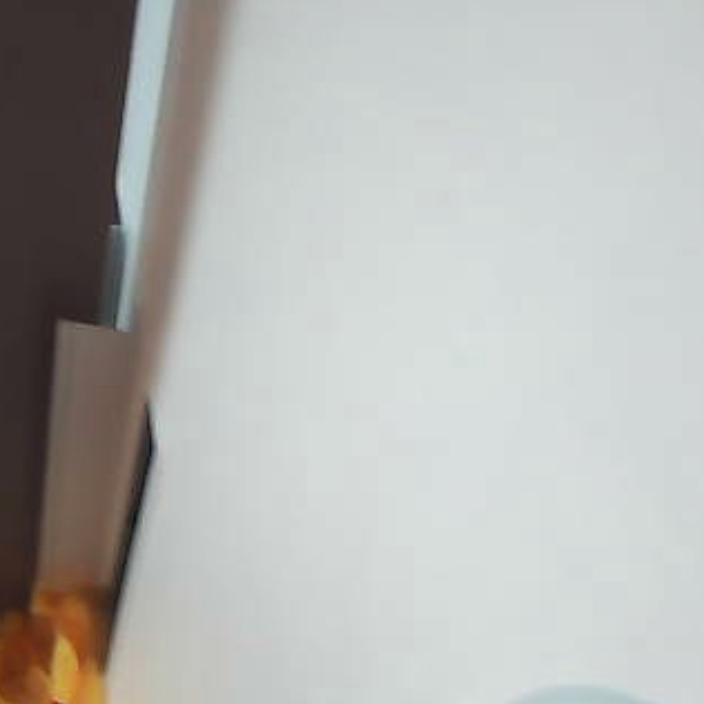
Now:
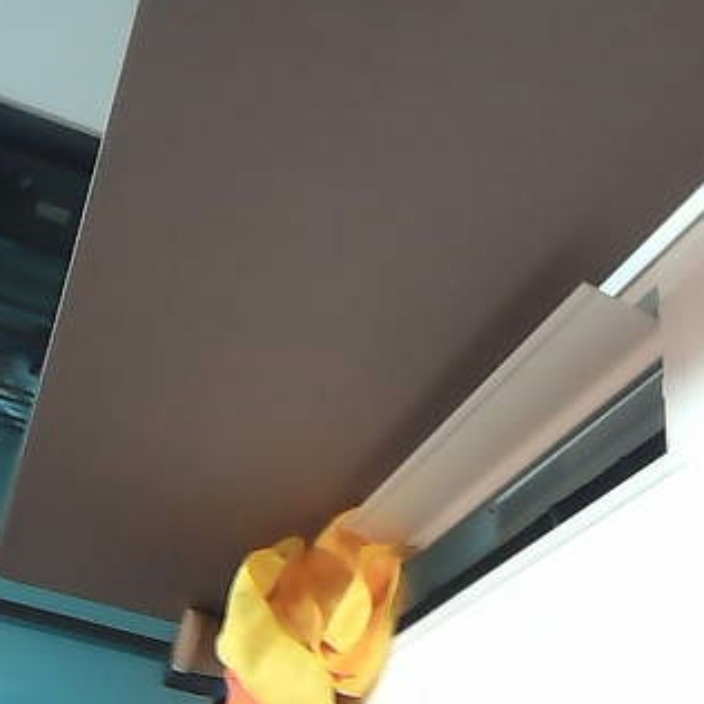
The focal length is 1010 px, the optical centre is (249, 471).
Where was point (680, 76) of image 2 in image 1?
[19, 134]
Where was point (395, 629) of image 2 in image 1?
[101, 669]
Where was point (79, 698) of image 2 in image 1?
out of view
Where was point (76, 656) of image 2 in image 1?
out of view
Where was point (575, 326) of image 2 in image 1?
[79, 360]
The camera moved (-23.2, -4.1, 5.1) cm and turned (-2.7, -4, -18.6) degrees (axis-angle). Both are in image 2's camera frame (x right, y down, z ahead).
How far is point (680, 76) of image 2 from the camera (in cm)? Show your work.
In image 1: (19, 134)
Lens distortion: small
Without the rotation = (19, 134) rotated by (2.7, 4, 18.6) degrees = (215, 39)
Parallax in x = 215 - 680 = -465 px
Pixels from centre = 215 - 249 = -34 px
Depth = (focal length * move right - pixels from centre * move ahead) / parallax = (1010 * (-23.2) - (-34) * 5.1) / (-465) = (-23432 - (-173.4)) / (-465) = -23258.6 / (-465) = 50.0 cm
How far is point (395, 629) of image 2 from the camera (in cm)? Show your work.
In image 1: (101, 669)
Lens distortion: small
Without the rotation = (101, 669) rotated by (2.7, 4, 18.6) degrees = (125, 574)
Parallax in x = 125 - 395 = -270 px
Pixels from centre = 125 - 249 = -124 px
Depth = (focal length * move right - pixels from centre * move ahead) / parallax = (1010 * (-23.2) - (-124) * 5.1) / (-270) = (-23432 - (-632.4)) / (-270) = -22799.6 / (-270) = 84.4 cm
